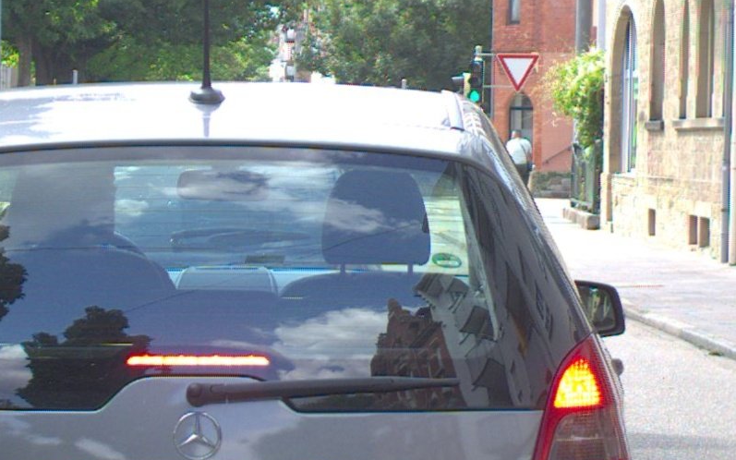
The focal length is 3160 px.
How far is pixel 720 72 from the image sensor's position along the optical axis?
4354 centimetres

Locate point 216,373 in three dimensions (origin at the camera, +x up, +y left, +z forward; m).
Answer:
(-0.27, 0.28, 5.90)

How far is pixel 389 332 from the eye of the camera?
577 centimetres

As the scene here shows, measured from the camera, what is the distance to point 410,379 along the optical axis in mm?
5747

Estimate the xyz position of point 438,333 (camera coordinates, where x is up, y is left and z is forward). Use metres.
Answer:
(-0.19, -0.13, 5.84)

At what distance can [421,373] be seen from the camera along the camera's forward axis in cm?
604

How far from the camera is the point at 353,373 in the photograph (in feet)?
19.8

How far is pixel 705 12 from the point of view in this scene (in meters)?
45.2

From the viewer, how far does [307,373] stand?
6.00m

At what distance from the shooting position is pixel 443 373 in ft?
20.0

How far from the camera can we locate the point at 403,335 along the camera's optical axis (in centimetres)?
589

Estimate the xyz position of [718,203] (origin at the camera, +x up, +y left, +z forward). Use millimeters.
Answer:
(365, -4811, 43459)
